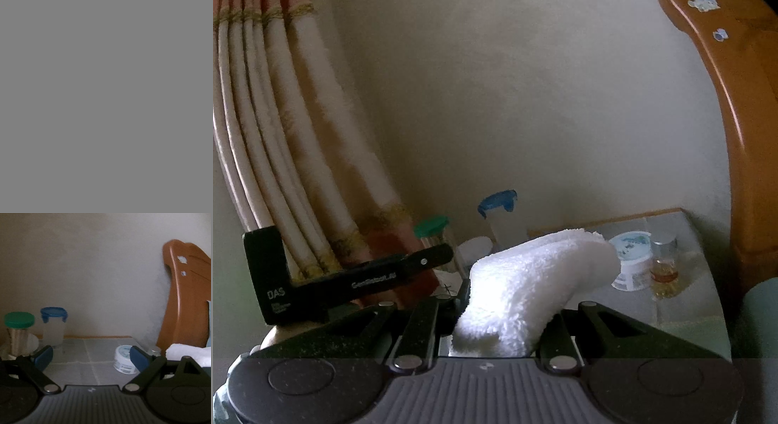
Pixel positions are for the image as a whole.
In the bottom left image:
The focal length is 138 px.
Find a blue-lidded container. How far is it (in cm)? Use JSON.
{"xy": [54, 327], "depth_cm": 35.5}
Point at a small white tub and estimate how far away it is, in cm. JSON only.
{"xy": [122, 361], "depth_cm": 37.5}
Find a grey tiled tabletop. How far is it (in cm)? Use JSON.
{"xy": [74, 356], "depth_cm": 43.9}
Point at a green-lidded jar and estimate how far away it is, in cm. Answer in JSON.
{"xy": [19, 333], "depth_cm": 21.7}
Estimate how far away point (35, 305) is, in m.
0.506
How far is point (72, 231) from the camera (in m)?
0.452
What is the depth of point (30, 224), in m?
0.403
